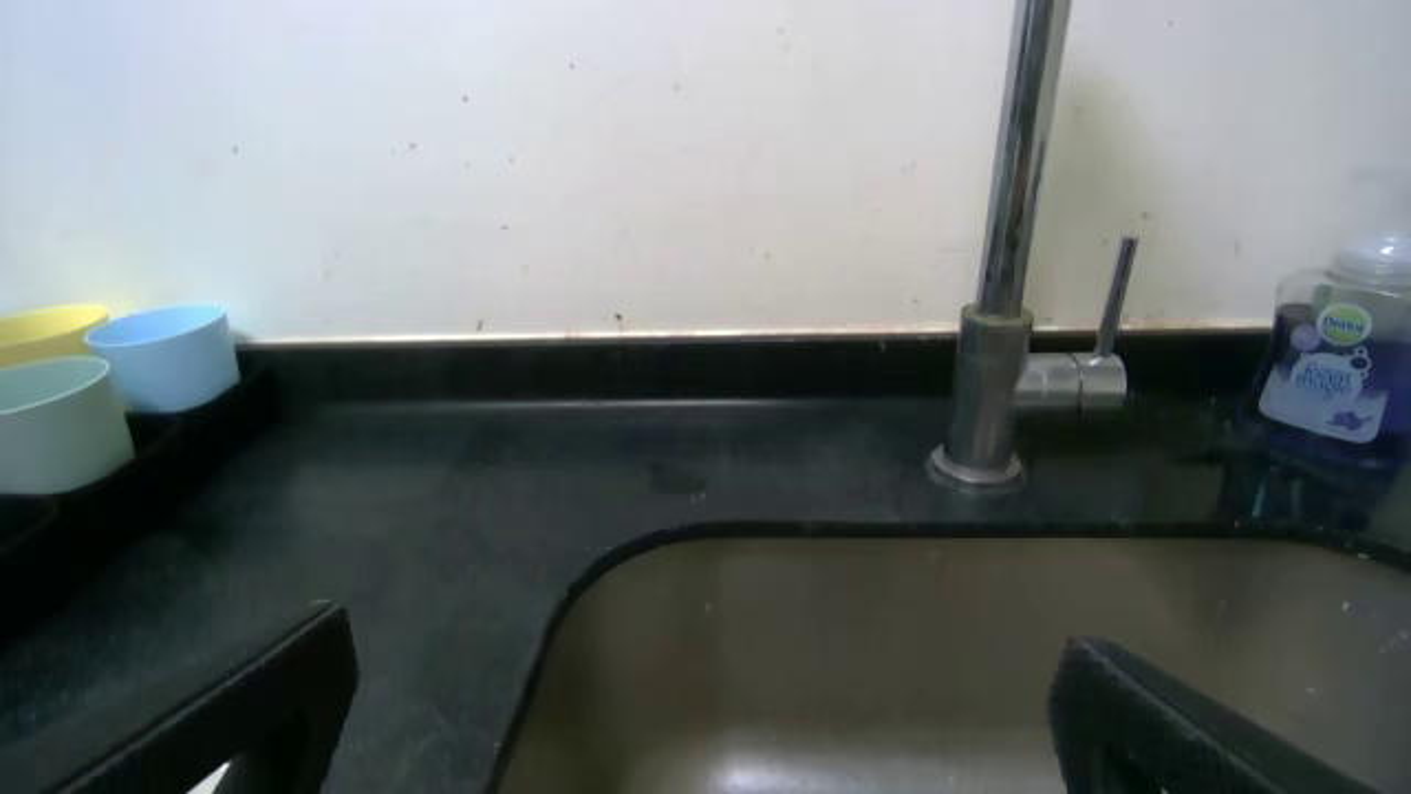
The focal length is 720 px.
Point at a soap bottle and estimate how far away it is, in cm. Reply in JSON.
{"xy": [1334, 371], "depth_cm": 42.4}
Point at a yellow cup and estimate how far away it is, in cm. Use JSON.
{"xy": [40, 334], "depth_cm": 49.3}
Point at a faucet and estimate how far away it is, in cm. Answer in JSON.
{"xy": [1006, 378], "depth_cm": 39.4}
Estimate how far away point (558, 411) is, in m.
0.528
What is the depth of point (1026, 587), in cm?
40.1
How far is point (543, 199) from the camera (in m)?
0.479
